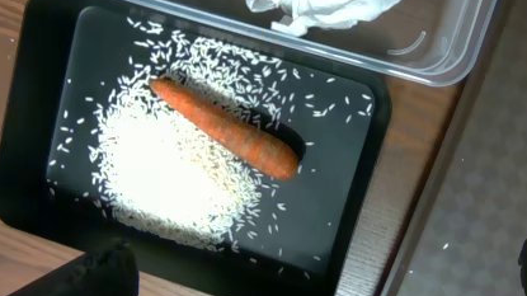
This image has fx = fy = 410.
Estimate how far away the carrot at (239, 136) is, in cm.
31.6
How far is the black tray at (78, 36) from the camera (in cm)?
31.2
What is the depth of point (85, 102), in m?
0.337
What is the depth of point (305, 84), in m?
0.319
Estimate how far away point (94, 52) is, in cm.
33.3
